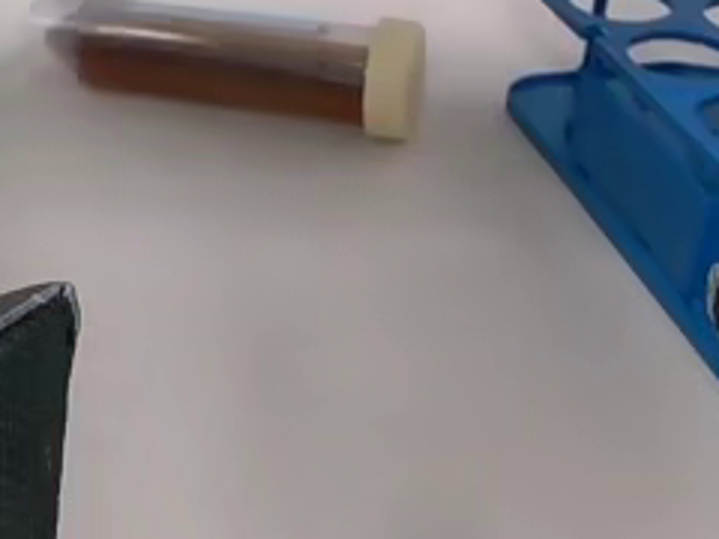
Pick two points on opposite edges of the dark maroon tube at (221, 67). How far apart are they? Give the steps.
True span ~ 10.6 cm
Edge pixels: (57, 54), (422, 83)
Span in pixels = sqrt((422 - 57)**2 + (83 - 54)**2) = 366 px
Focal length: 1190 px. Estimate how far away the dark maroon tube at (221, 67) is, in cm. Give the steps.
Depth = focal length * true span / span in pixels = 1190 * 10.6 / 366 = 34.5 cm
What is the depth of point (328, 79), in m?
0.33
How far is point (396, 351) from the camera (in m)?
0.26
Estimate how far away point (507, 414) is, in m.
0.25
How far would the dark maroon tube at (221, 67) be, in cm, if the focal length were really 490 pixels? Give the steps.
Depth = focal length * true span / span in pixels = 490 * 10.6 / 366 = 14.2 cm
